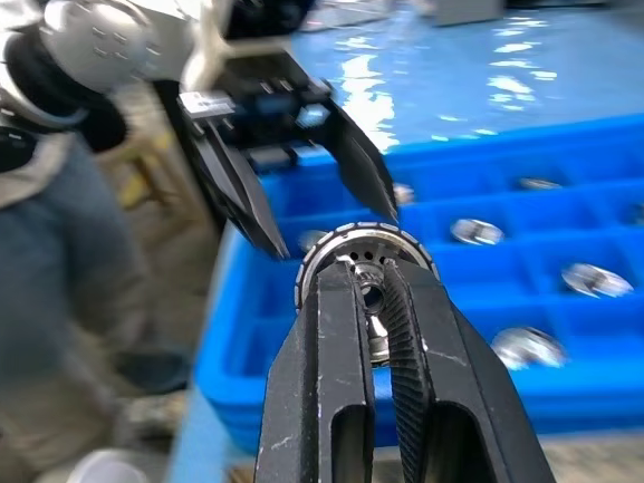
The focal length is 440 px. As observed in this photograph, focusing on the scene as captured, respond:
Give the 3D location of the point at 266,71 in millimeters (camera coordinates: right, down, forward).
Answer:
(-30, -92, 235)

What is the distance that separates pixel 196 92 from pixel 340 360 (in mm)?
199

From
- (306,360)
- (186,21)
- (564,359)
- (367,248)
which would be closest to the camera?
(306,360)

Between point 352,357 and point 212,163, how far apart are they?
168 mm

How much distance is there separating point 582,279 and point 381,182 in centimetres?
13.2

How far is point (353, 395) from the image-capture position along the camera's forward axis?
0.061 m

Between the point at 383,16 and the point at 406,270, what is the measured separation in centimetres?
100.2

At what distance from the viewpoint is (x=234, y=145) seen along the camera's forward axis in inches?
8.97

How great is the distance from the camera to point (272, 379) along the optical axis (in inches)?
2.59

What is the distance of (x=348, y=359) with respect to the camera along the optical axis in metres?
0.066

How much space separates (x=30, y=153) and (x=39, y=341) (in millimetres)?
417

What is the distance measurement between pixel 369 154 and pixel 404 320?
179mm

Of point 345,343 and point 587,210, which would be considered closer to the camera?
point 345,343

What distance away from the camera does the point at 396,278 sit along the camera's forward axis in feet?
0.279

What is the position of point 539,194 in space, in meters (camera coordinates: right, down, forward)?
(0.151, -0.033, 0.304)

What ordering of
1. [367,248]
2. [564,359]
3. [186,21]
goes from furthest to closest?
[186,21], [564,359], [367,248]

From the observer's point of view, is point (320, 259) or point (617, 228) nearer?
point (320, 259)

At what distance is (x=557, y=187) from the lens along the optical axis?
12.73 inches

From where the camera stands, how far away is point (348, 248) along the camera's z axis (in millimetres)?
125

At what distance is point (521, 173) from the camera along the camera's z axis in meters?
0.339

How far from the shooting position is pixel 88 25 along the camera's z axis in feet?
0.834

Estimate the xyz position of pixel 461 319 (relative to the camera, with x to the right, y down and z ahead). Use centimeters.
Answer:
(2.3, 1.3, 7.4)

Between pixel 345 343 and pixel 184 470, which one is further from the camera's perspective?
pixel 184 470
